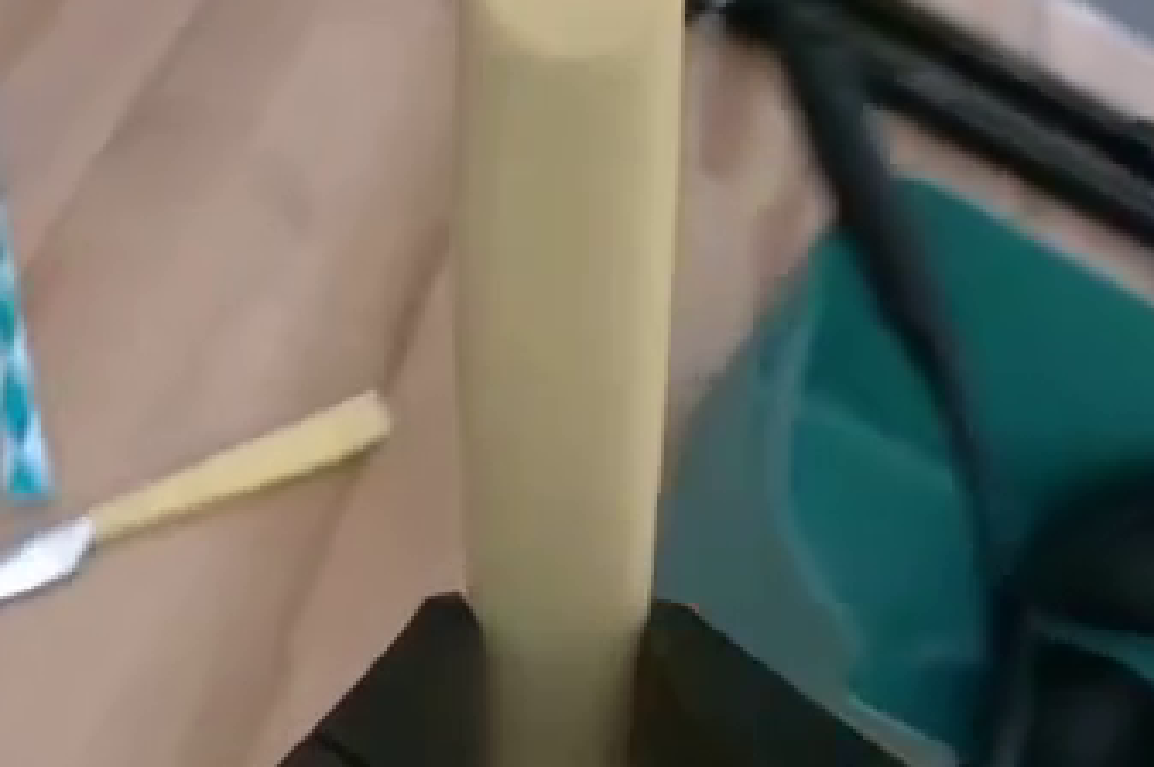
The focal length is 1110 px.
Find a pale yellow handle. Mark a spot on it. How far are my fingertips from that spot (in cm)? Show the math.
Where the fingertips would meet: at (575, 647), depth ≈ 10.9 cm
Pale yellow handle: at (347, 429), depth ≈ 40.0 cm
Ahead = object depth - fingertip depth = 40.0 - 10.9 = 29.1 cm
Right of the fingertips ≈ -5.4 cm
Down from the fingertips ≈ -2.9 cm
Straight-line distance = √(ahead² + right² + down²) = √(29.1² + (-5.4)² + (-2.9)²) = 29.7 cm
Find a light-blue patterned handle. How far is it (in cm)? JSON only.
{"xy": [25, 463], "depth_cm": 35.7}
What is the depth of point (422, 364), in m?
0.43
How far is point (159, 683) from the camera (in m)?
0.35
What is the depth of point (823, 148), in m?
0.35
